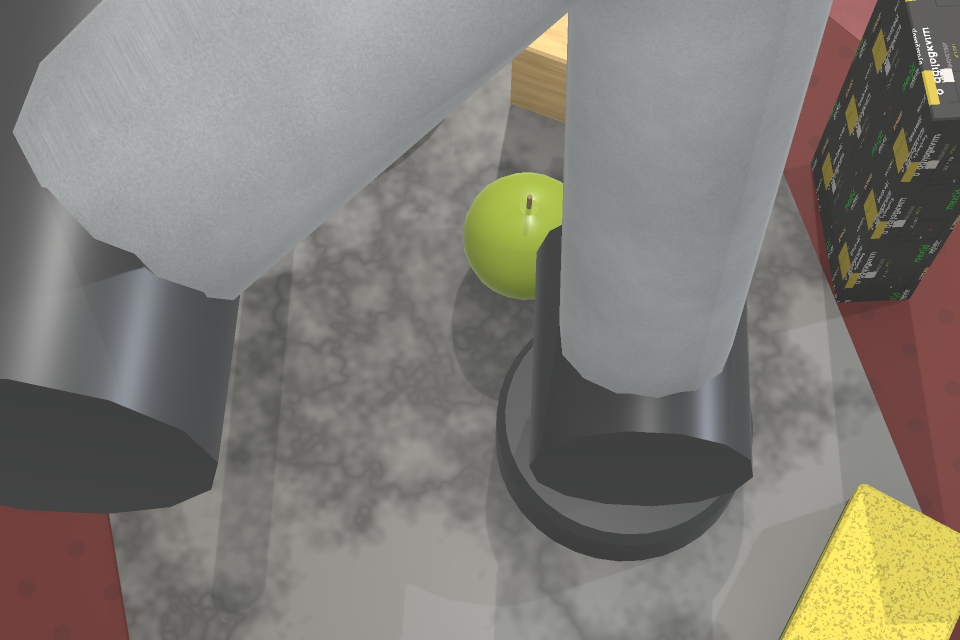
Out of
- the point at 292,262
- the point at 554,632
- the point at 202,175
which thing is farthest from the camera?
the point at 292,262

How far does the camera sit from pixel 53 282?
0.310m

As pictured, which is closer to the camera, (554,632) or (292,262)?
(554,632)

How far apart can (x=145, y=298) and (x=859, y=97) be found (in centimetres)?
46.8

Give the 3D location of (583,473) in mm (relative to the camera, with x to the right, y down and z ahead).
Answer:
(44, 65, 612)

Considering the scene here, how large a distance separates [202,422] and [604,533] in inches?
14.29

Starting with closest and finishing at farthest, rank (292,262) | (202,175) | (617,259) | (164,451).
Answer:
(202,175) → (164,451) → (617,259) → (292,262)

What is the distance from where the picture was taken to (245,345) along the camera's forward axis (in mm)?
742

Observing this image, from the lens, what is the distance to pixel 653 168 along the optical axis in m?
0.419

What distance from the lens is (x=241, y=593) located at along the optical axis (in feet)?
2.254

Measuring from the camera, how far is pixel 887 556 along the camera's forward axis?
671mm

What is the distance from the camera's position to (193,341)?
329 millimetres

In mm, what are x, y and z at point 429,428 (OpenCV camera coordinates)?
(-25, 54, 723)

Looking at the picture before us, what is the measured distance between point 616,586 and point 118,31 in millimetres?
446

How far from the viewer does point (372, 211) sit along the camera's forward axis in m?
0.775

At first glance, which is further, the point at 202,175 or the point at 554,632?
the point at 554,632

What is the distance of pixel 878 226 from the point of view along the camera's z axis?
0.682 metres

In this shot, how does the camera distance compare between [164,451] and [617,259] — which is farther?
[617,259]

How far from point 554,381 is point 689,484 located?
0.253 ft

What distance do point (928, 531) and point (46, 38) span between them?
489mm

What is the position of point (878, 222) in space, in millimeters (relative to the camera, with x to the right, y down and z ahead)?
(186, -46, 679)

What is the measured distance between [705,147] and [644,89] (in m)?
0.029

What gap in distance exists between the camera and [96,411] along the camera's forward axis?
31.2 centimetres
